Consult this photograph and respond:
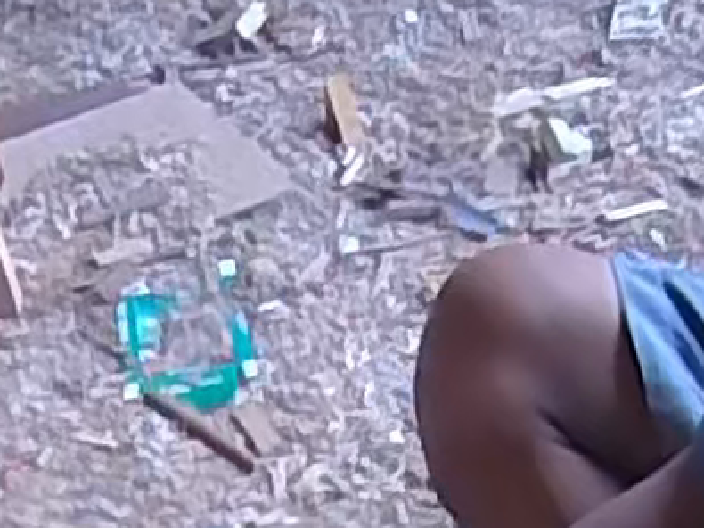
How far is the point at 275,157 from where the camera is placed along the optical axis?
1035 millimetres

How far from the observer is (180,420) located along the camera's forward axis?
2.733 feet

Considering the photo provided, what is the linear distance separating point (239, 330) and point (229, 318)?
15 mm

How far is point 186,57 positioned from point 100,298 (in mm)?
294

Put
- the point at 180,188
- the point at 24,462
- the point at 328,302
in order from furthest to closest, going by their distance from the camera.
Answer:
the point at 180,188, the point at 328,302, the point at 24,462

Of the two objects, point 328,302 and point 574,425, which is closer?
point 574,425

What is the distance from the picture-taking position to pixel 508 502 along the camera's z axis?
0.595 m

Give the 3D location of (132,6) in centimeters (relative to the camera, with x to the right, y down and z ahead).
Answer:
(-18.6, -21.8, 124.2)

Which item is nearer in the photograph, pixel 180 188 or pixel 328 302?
pixel 328 302

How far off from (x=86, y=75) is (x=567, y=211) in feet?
1.362

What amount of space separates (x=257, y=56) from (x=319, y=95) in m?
0.081

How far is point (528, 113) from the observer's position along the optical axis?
107.6 centimetres

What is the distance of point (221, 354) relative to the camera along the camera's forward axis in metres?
0.875

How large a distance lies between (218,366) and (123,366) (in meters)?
0.059

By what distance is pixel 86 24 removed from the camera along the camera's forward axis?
121.7cm

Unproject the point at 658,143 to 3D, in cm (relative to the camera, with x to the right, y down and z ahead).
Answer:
(22.6, -8.9, 104.2)

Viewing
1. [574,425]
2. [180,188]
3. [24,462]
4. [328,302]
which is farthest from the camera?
[180,188]

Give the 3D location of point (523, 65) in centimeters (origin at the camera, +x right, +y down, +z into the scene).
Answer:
(13.7, -15.8, 114.1)

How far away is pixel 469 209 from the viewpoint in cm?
98.2

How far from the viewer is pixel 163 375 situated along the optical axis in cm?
86.5

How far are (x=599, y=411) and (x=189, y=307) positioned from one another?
390 millimetres

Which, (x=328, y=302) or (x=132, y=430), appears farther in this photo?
(x=328, y=302)

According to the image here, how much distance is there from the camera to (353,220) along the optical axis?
38.45 inches
